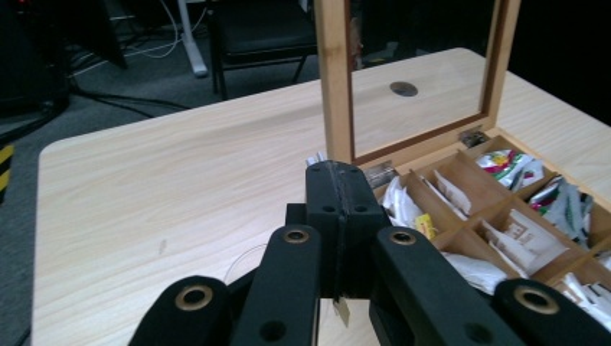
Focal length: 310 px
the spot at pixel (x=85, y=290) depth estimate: 11.3in.
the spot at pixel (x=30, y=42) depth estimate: 52.7in.
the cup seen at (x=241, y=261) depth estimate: 12.4in.
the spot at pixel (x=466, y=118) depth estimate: 13.8in.
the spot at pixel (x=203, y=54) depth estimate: 76.8in.
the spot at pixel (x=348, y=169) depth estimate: 4.7in.
